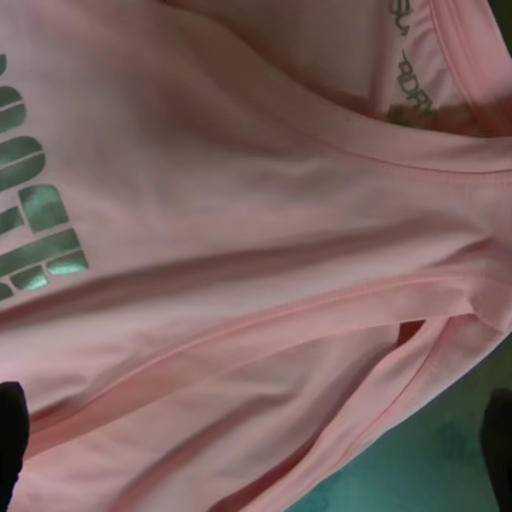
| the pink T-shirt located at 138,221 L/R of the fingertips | left |
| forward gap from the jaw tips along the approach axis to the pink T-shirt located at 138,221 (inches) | 4 |
